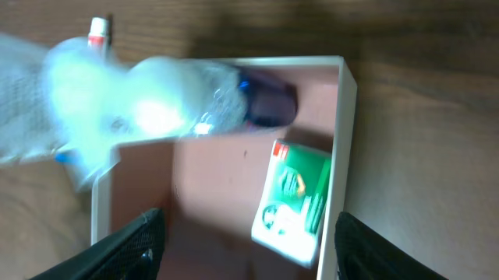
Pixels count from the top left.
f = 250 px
Determine if the end effector, advanced 4.9cm along its pointing direction, would still be short of the green packet.
yes
Is the green packet on the left or right of the gripper as seen in the photo?
To center on the green packet, the arm must translate right.
